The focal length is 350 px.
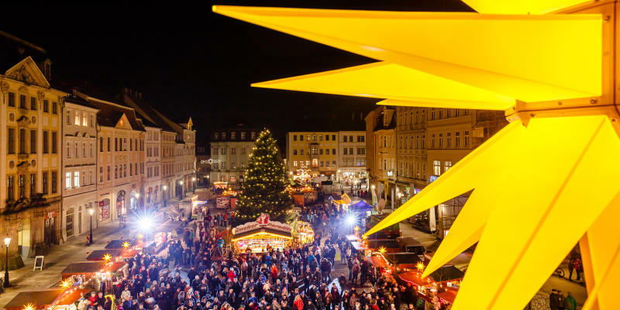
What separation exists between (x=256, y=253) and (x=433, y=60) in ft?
68.2

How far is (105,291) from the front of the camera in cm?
1600

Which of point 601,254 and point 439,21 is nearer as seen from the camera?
point 439,21

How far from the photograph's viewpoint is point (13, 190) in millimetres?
22422

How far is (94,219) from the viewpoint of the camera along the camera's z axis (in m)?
32.8

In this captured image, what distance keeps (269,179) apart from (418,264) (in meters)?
14.7

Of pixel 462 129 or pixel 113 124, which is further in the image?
pixel 113 124

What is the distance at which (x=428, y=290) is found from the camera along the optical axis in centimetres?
1442

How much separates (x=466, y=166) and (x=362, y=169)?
7270 cm

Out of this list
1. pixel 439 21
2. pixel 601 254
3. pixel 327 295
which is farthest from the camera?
pixel 327 295

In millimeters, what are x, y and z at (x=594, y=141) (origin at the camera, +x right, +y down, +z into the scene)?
(1640, -78, 2020)

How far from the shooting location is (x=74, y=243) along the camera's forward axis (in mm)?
27047

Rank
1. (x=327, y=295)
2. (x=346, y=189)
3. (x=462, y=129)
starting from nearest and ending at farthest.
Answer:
(x=327, y=295) < (x=462, y=129) < (x=346, y=189)

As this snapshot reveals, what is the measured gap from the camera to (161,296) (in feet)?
46.0

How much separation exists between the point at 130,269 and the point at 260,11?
62.5ft

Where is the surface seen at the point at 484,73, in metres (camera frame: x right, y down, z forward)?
(0.89, -0.42, 1.79)

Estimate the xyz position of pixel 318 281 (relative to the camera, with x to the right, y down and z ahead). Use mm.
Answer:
(388, 6039, 16719)

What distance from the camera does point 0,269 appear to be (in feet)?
67.5

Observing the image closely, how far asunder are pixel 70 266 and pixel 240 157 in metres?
57.6

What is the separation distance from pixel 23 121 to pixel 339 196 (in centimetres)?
3612

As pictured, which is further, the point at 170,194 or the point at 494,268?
the point at 170,194

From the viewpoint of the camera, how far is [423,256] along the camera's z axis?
63.7 ft

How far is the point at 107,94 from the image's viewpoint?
4197 cm
